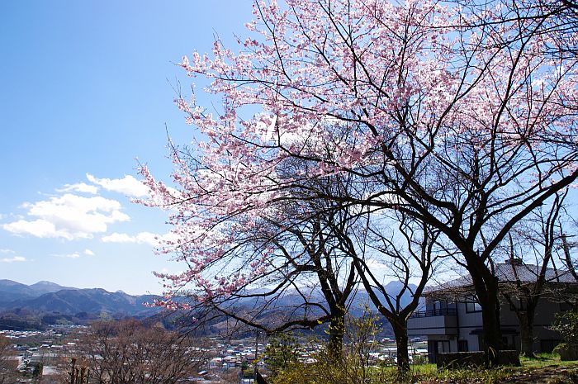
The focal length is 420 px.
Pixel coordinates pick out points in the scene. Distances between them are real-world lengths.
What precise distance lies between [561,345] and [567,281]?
39.2ft

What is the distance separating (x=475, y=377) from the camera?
5.57 m

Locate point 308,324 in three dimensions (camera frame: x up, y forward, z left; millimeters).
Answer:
(-3284, 10555, -482)

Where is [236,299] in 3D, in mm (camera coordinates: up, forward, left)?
(-2301, 9102, 1124)

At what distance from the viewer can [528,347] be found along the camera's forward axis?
50.0 feet

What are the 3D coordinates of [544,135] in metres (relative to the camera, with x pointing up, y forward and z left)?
(0.93, 6.90, -4.15)

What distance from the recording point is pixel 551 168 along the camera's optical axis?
7.20 m

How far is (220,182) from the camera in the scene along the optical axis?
6984 mm

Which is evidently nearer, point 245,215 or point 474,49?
point 474,49

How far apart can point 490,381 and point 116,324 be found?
30.2m

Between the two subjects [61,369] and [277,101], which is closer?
[277,101]

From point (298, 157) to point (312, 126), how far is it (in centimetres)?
125

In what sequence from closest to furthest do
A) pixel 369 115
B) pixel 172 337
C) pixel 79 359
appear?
pixel 369 115, pixel 172 337, pixel 79 359

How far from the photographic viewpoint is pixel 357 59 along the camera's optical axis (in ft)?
21.0

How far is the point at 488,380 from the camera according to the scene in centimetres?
510

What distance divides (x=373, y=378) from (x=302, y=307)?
629cm

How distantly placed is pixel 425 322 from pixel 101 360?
833 inches

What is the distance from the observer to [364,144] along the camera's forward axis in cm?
683

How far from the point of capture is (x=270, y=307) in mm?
10047

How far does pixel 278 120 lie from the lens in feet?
20.4

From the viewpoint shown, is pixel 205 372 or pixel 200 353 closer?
pixel 200 353

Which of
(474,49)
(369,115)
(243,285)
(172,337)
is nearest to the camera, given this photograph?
(474,49)

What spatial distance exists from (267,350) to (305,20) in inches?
276
